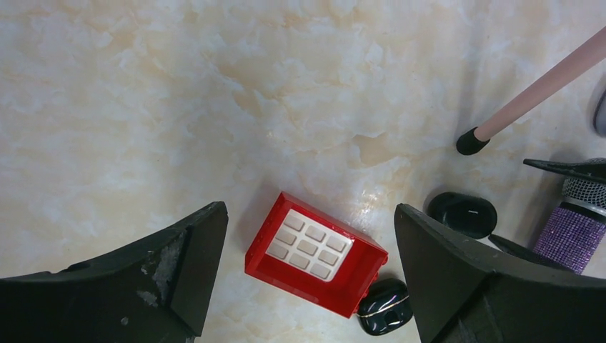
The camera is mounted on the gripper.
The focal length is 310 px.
left or right the microphone near [571, 236]: right
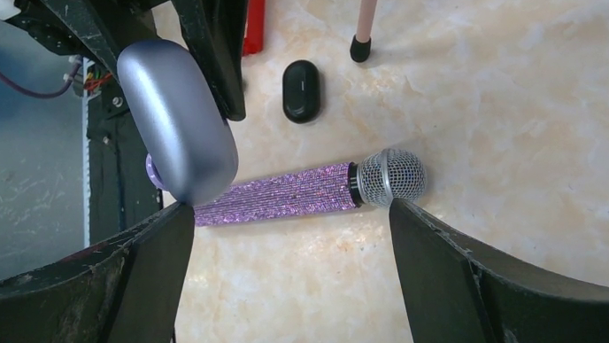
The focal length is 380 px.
left or right the microphone near [334, 187]: right
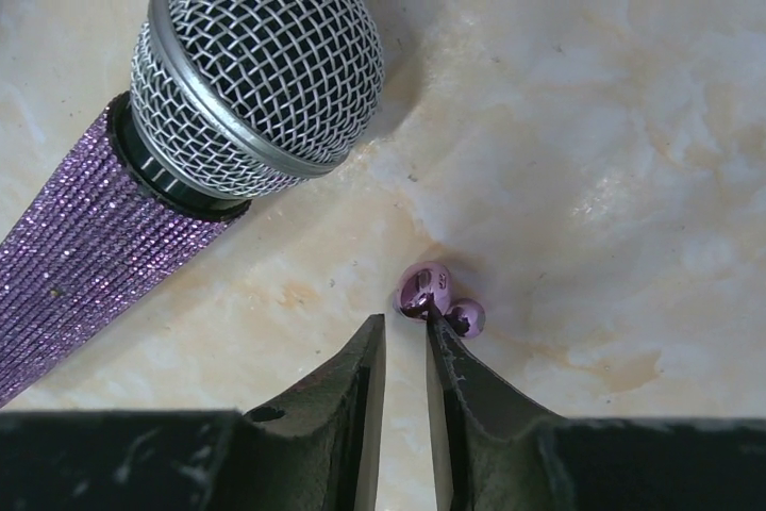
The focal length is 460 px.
left or right the microphone near [240, 116]: left
